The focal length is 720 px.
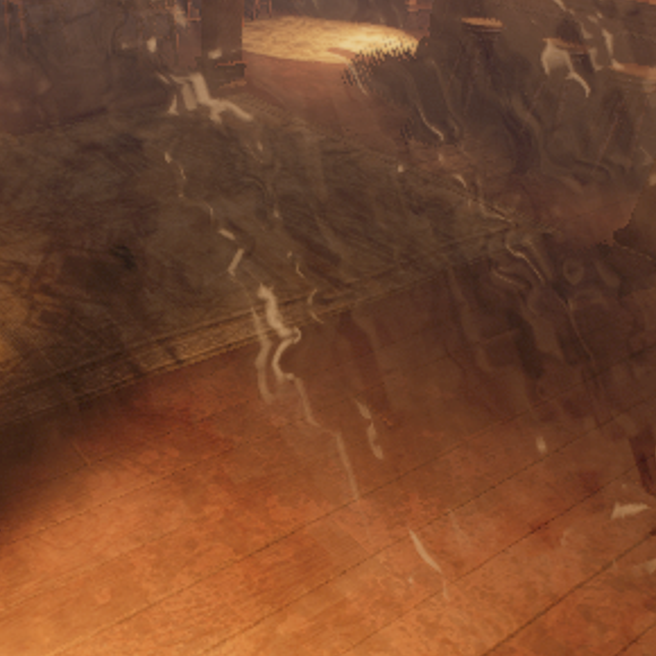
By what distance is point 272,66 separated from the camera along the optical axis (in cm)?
822

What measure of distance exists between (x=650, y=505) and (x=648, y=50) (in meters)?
4.84

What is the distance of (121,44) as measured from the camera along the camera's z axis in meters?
8.25

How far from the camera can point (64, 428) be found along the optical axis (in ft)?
9.41

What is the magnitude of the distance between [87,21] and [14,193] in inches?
216

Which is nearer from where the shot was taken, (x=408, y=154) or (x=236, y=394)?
(x=236, y=394)

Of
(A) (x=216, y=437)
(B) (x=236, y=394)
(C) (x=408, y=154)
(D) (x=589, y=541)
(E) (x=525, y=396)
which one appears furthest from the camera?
(C) (x=408, y=154)

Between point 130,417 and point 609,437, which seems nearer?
point 130,417

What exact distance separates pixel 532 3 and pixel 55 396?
6026mm

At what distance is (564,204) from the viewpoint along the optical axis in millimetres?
5593

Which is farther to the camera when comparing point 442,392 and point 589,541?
point 442,392

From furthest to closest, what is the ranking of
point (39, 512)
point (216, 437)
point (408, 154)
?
point (408, 154), point (216, 437), point (39, 512)

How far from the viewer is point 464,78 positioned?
7.46m

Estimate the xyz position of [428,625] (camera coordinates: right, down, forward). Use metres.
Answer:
(0.32, 0.97, 2.26)

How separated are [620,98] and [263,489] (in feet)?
14.8

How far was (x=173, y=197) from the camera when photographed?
4.93 m

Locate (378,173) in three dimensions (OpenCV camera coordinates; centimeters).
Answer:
(32, -106, 566)

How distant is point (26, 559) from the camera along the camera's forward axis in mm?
2256

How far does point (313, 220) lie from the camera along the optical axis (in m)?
4.82

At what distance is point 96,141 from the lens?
5.73 m

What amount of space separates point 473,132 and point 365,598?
17.3ft

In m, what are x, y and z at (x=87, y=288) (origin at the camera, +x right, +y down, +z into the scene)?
(-1.28, -0.19, 3.78)

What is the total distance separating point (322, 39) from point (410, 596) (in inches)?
322
